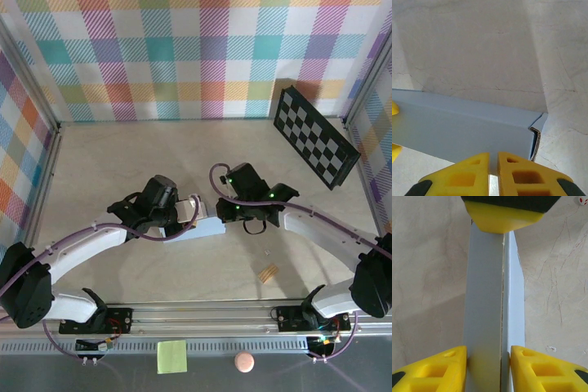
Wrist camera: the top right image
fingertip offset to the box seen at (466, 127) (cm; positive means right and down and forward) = -2, -1, 2
